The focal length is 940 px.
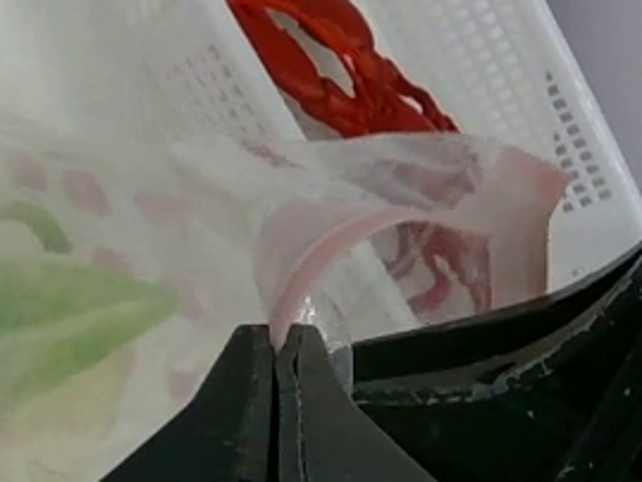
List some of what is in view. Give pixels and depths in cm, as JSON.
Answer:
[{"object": "red lobster", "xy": [323, 51], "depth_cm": 56.8}]

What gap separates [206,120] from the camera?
47.6 centimetres

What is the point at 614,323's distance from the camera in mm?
186

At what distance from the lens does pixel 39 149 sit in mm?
428

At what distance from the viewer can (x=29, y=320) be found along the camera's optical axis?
0.34 meters

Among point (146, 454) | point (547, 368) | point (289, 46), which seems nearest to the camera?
point (146, 454)

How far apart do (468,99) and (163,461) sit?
581 mm

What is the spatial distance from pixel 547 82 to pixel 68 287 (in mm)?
391

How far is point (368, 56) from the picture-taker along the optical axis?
0.56 meters

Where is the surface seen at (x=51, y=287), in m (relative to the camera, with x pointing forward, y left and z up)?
(0.343, 0.101, -0.017)

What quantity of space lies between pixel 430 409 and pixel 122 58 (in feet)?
1.10

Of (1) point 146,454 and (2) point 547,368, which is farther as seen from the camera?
(2) point 547,368

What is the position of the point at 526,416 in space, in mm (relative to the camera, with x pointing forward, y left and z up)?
(200, -43, -37)

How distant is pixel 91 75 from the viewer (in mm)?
472

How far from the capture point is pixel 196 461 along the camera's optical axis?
9.1cm

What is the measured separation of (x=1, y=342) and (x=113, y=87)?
188 millimetres

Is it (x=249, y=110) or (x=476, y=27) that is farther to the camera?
(x=476, y=27)

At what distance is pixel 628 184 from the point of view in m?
0.64
